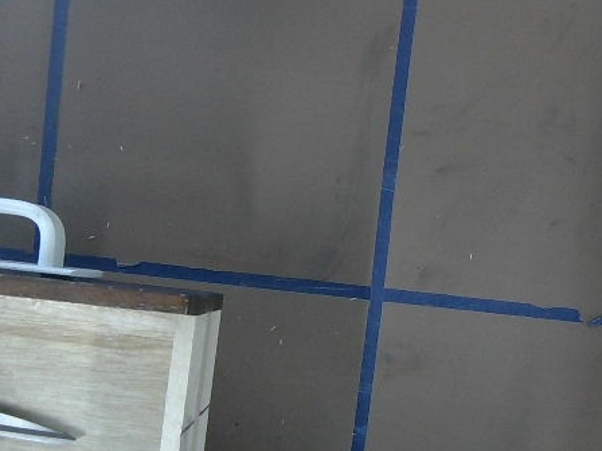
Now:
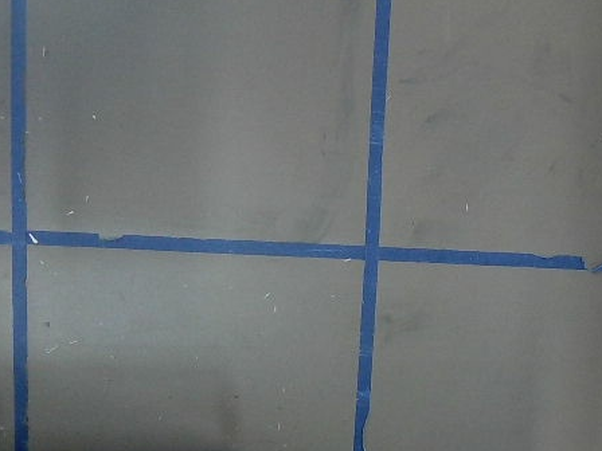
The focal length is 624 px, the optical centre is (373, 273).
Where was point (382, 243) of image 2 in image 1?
[387, 285]
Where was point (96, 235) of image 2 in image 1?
[113, 260]
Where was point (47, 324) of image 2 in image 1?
hidden
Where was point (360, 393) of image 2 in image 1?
[357, 429]
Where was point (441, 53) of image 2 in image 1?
[454, 109]
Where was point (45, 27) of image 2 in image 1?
[81, 62]
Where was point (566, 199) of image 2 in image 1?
[565, 254]
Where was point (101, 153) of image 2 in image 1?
[125, 183]
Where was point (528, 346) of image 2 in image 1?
[522, 393]
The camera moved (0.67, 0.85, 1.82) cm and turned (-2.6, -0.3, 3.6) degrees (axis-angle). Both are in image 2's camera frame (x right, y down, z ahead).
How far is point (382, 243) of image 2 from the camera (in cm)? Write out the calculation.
In image 1: (387, 285)
Lens distortion: small
Without the rotation = (387, 285) rotated by (2.6, 0.3, -3.6) degrees = (390, 256)
Disparity in y = 256 - 243 = 13 px
Pixels from centre = 256 - 273 = -17 px
Depth = (focal length · move down - pixels from centre · move ahead) / disparity = (624 · 0.85 - (-17) · 1.82) / 13 = (530.4 - (-30.94)) / 13 = 561.34 / 13 = 43.2 cm
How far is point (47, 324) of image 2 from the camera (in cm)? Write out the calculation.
In image 1: hidden, so can't triangulate
Depth ≈ 43.9 cm
